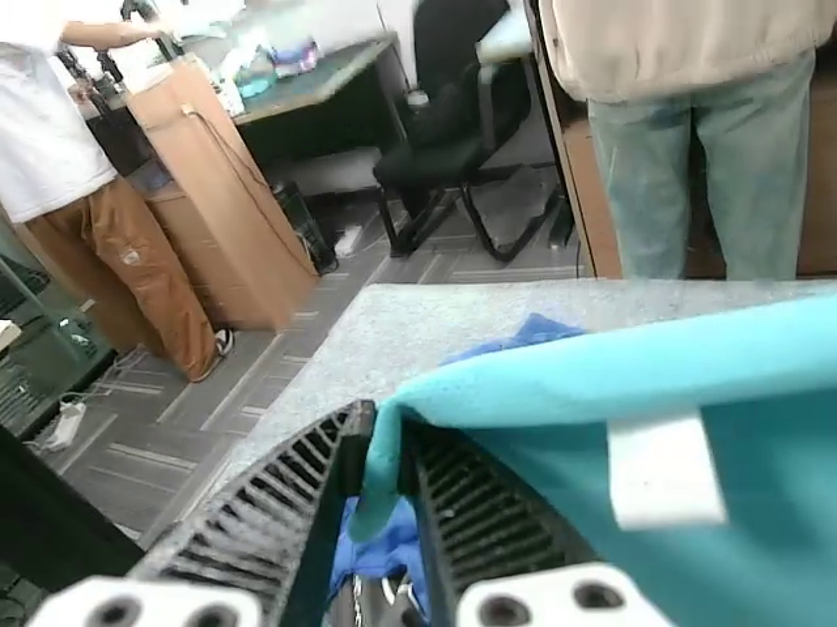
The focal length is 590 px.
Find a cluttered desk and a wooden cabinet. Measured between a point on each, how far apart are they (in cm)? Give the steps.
Cluttered desk: pixel (321, 72), depth ≈ 221.5 cm
Wooden cabinet: pixel (221, 195), depth ≈ 208.5 cm
Difference in the image plane ≈ 58.3 cm
Depth difference = 221.5 - 208.5 = 13.0 cm
Total distance = √(difference in the image plane² + depth difference²) = √(58.3² + 13.0²) = 59.7 cm
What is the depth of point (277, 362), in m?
2.17
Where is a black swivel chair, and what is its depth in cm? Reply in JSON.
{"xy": [450, 163], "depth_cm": 194.3}
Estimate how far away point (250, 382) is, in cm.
214.1
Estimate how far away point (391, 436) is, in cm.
11.9
